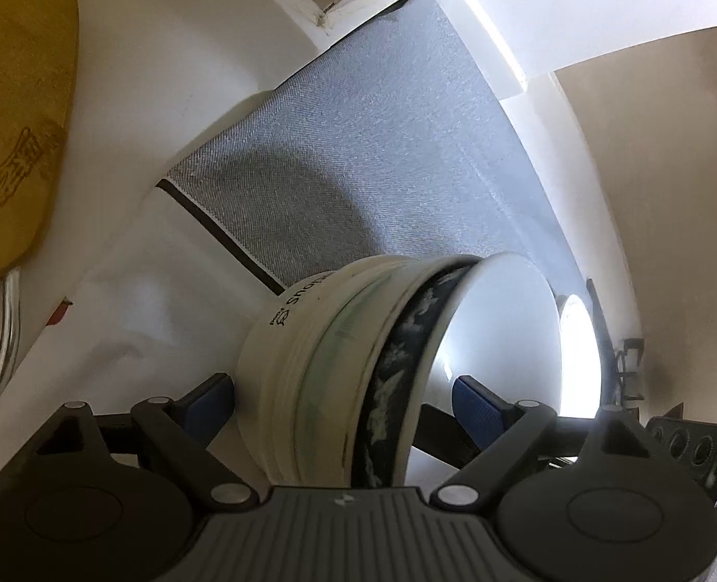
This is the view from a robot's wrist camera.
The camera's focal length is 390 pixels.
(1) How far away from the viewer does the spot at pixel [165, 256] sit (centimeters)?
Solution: About 13.6 cm from the camera.
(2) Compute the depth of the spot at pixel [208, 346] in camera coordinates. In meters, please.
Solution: 0.146 m from the camera.
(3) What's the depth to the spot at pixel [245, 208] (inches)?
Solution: I'd estimate 6.5 in.
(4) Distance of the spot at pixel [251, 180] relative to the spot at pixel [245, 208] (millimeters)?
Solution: Straight line: 14 mm.
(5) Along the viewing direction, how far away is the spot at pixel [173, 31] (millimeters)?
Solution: Its depth is about 141 mm.
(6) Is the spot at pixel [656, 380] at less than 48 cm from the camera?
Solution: no
